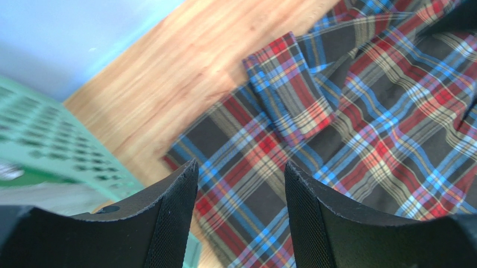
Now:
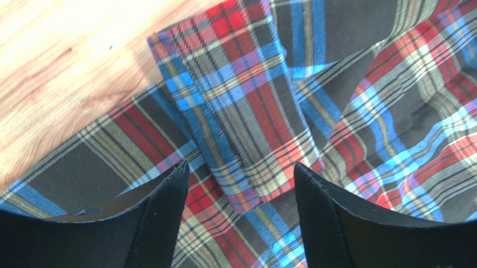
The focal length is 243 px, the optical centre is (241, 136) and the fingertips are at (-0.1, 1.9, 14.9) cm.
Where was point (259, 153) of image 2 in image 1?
[299, 110]
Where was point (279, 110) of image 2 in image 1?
[306, 87]
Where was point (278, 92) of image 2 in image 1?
[305, 78]
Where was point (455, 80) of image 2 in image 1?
[410, 69]
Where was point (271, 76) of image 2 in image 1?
[300, 70]
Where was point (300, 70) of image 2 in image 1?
[314, 69]
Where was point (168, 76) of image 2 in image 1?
[252, 75]
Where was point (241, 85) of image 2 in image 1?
[286, 75]
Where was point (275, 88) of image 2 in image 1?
[303, 76]
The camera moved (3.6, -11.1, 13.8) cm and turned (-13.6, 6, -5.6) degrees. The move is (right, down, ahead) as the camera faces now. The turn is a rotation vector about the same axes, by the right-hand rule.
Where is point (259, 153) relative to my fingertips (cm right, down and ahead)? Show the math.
Match in image 1: (299, 110)
Lens distortion: small
With the camera's turn undone = (299, 110) rotated by (13.6, -6, 5.6) degrees = (280, 55)
Disparity in y = 55 − 153 = -98 px
Pixels from centre = 55 − 136 = -81 px
Depth = (focal length × move down − pixels from centre × move ahead) / disparity = (243 × (-11.1) − (-81) × 13.8) / (-98) = (-2697.3 − (-1117.8)) / (-98) = -1579.5 / (-98) = 16.1 cm
Right of the camera = (x − centre x) × depth / focal length = (259 − 241) × 16.1 / 243 = 1.2 cm
Down from the camera = (y − centre y) × depth / focal length = (153 − 136) × 16.1 / 243 = 1.1 cm
From the fingertips = (right, down, depth) − fingertips = (1.2, 1.1, 16.1) − (-0.1, 1.9, 14.9) = (1.3, -0.8, 1.2) cm
Between the fingers? maybe
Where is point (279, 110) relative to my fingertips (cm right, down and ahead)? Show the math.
Match in image 1: (306, 87)
Lens distortion: small
With the camera's turn undone = (306, 87) rotated by (13.6, -6, 5.6) degrees = (291, 31)
Disparity in y = 31 − 110 = -79 px
Pixels from centre = 31 − 136 = -105 px
Depth = (focal length × move down − pixels from centre × move ahead) / disparity = (243 × (-11.1) − (-105) × 13.8) / (-79) = (-2697.3 − (-1449)) / (-79) = -1248.3 / (-79) = 15.8 cm
Right of the camera = (x − centre x) × depth / focal length = (279 − 241) × 15.8 / 243 = 2.5 cm
Down from the camera = (y − centre y) × depth / focal length = (110 − 136) × 15.8 / 243 = -1.7 cm
From the fingertips = (right, down, depth) − fingertips = (2.5, -1.7, 15.8) − (-0.1, 1.9, 14.9) = (2.6, -3.6, 0.9) cm
Between the fingers? no
